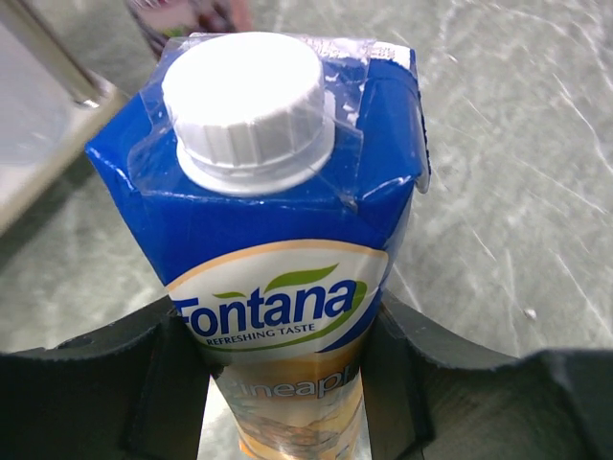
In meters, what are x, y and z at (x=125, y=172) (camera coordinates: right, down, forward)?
(-0.034, -0.012, 0.071)

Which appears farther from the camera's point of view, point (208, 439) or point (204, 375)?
point (208, 439)

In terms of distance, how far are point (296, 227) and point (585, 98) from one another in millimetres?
420

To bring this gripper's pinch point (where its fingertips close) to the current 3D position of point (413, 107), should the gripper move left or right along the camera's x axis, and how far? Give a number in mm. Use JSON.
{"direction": "right", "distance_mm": 29}

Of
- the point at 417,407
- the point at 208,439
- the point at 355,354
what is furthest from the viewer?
the point at 208,439

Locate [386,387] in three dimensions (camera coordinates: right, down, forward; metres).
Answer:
(0.019, 0.036, 0.087)

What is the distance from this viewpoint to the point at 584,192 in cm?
32.7

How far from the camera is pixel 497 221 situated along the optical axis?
32.2cm

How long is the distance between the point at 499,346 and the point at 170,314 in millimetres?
275

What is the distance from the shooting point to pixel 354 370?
0.115 metres

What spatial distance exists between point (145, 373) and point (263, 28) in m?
0.430

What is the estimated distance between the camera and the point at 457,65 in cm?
38.4

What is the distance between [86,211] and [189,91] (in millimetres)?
345

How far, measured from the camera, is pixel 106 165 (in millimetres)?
73

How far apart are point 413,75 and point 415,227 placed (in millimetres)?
249

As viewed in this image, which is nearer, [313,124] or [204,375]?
[313,124]

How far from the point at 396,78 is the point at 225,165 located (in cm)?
4.7

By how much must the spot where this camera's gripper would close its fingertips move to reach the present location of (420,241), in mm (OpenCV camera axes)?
(104, -10, 171)

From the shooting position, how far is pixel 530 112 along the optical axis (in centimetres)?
35.8

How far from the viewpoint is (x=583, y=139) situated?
345 millimetres

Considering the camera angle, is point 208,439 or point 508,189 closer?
point 208,439

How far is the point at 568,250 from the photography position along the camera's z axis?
0.310m

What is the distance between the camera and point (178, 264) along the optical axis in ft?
0.254

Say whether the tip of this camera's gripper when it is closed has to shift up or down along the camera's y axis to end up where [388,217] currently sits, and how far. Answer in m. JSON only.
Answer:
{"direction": "up", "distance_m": 0.021}

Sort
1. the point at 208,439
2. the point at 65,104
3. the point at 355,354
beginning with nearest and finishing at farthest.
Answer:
the point at 355,354 < the point at 208,439 < the point at 65,104

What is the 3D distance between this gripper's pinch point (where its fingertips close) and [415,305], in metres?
0.185

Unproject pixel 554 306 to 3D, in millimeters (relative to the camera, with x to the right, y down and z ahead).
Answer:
(198, 59, 295)
